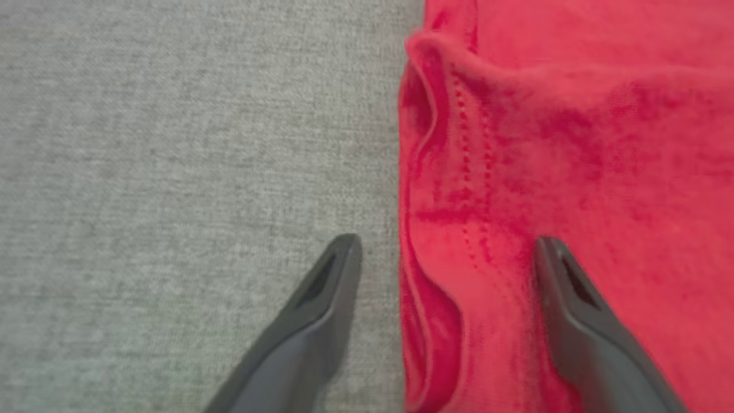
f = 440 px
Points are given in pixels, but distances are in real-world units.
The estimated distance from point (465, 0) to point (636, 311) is 99 mm.
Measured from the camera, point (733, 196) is 96 mm away.
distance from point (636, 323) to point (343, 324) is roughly 61 mm
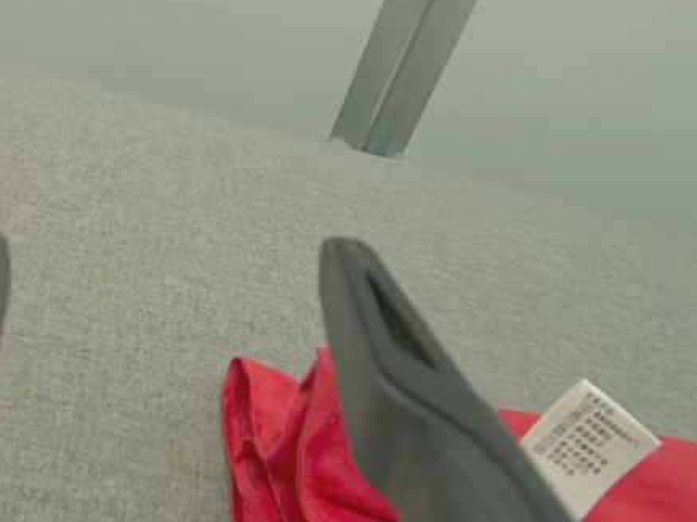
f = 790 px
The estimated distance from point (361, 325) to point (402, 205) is 322 mm.
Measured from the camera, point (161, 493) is 213 mm away.
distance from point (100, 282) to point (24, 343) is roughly 42 mm
